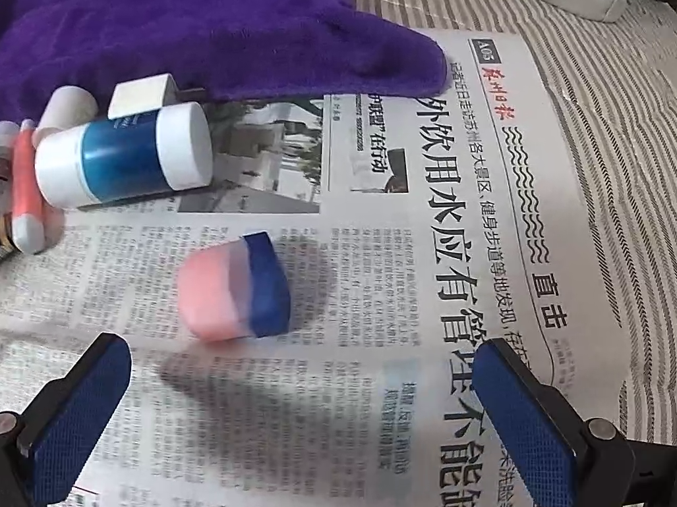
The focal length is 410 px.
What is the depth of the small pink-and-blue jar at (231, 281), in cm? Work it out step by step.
Real size ~ 3.2 cm
Edge pixels: (226, 242), (239, 338)
Size in the image = sqrt((239 - 226)**2 + (338 - 242)**2) = 97 px
Depth = focal length * real size / size in the image = 410 * 3.2 / 97 = 13.5 cm
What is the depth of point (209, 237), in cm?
16.0
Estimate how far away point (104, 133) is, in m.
0.15
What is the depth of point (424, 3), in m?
0.23
